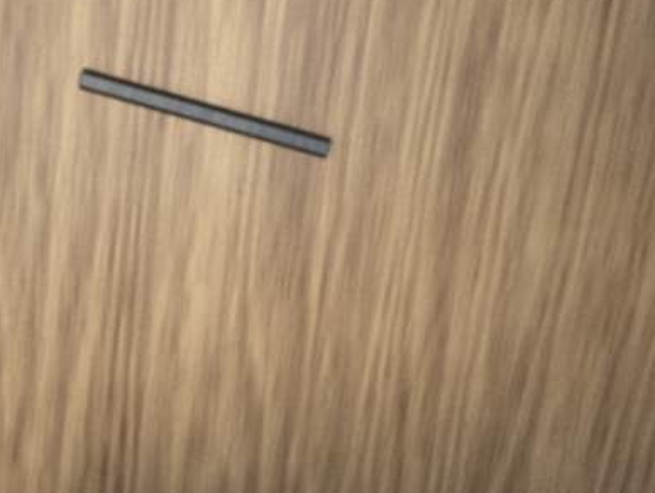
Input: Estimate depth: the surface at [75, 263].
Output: Looks like 14.8 centimetres.
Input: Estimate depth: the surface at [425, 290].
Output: Looks like 15.2 centimetres.
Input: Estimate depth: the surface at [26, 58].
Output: Looks like 14.0 centimetres.
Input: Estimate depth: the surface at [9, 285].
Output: Looks like 14.8 centimetres.
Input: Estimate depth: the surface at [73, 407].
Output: Looks like 15.4 centimetres.
